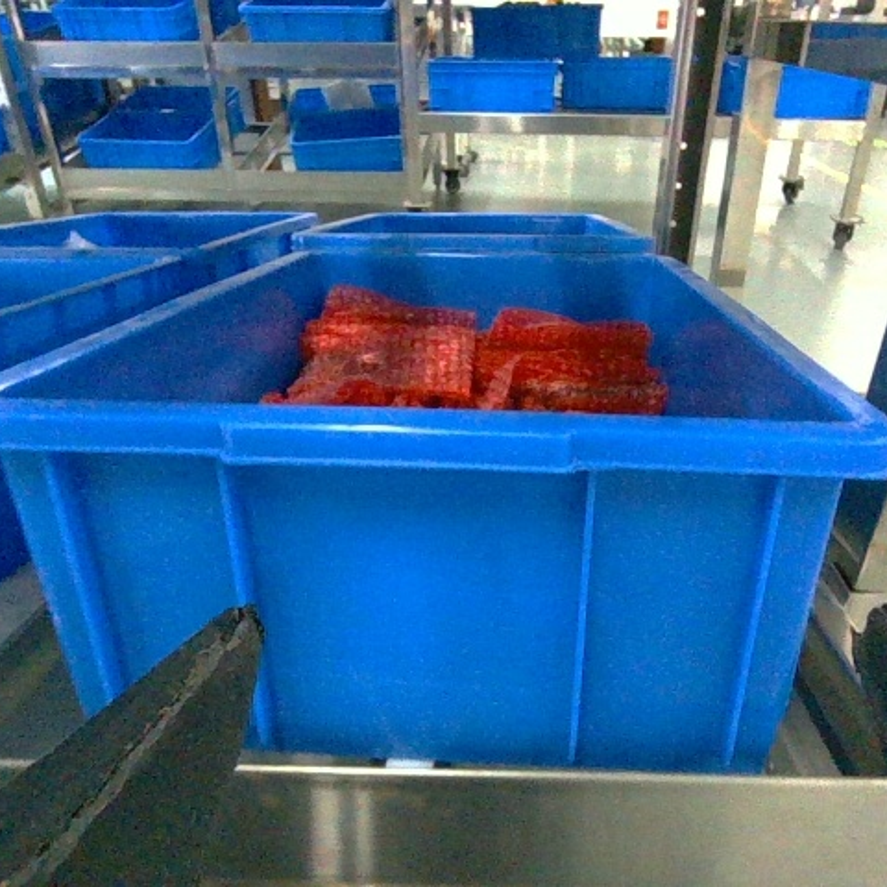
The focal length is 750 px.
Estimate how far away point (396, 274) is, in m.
0.69
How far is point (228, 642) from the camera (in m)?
0.09
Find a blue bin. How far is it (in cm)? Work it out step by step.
Location: (525, 590)
Endpoints: (12, 488), (830, 519)
Size in pixels = √((830 - 12)² + (519 - 488)²) = 819 px
Actual size ≈ 30.5 cm
Distance = focal length × actual size / size in pixels = 750 × 30.5 / 819 = 27.9 cm
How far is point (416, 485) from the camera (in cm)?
26.4
